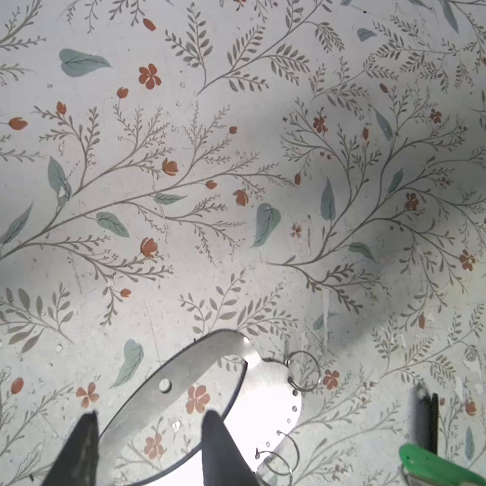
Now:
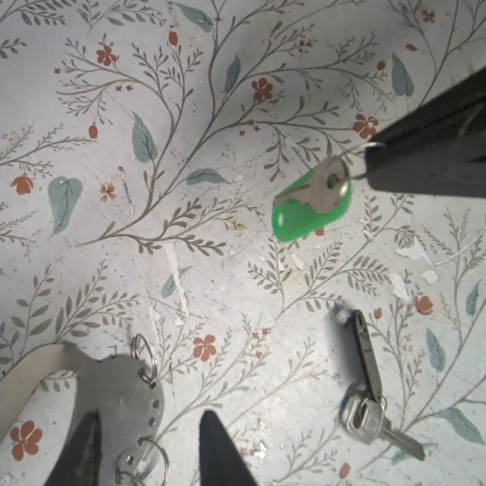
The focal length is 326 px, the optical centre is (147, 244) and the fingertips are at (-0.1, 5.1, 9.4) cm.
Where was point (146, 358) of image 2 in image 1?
[293, 370]
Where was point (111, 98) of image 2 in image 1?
[315, 159]
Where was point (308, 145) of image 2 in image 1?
[429, 257]
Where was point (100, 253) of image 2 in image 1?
[280, 275]
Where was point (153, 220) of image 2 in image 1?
[321, 267]
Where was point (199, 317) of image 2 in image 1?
[333, 355]
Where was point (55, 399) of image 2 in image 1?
[224, 376]
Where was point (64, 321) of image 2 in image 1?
[244, 318]
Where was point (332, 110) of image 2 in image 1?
[450, 238]
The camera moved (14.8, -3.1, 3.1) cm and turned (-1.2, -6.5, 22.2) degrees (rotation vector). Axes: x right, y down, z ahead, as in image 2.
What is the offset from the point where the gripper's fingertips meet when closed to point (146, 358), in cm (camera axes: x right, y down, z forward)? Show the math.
Match in image 1: (293, 370)
Lens distortion: small
With the camera's turn undone = (293, 370) rotated by (1.2, 6.5, -22.2) degrees = (377, 295)
Parallax in x = 377 − 146 = 231 px
Pixels from centre = 377 − 147 = 230 px
Depth = (focal length × move right − pixels from centre × move ahead) / parallax = (326 × 14.8 − 230 × 3.1) / 231 = (4824.8 − 713) / 231 = 4111.8 / 231 = 17.8 cm
Right of the camera ≈ -0.1 cm
Down from the camera ≈ 5.8 cm
From the fingertips = (right, down, depth) − fingertips = (-0.1, 5.8, 17.8) − (-0.1, 5.1, 9.4) = (0.0, 0.7, 8.4) cm
If I closed now, would that point be between the fingertips? no
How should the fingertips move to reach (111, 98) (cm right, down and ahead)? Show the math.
Match in image 1: (315, 159)
Lens distortion: small
With the camera's turn undone = (315, 159) rotated by (1.2, 6.5, -22.2) degrees = (315, 78)
Parallax in x = 315 − 111 = 204 px
Pixels from centre = 315 − 147 = 168 px
Depth = (focal length × move right − pixels from centre × move ahead) / parallax = (326 × 14.8 − 168 × 3.1) / 204 = (4824.8 − 520.8) / 204 = 4304 / 204 = 21.1 cm
Right of the camera ≈ -2.4 cm
Down from the camera ≈ -8.9 cm
From the fingertips = (right, down, depth) − fingertips = (-2.4, -8.9, 21.1) − (-0.1, 5.1, 9.4) = (-2.3, -14.0, 11.7) cm
If I closed now, would that point be between the fingertips? no
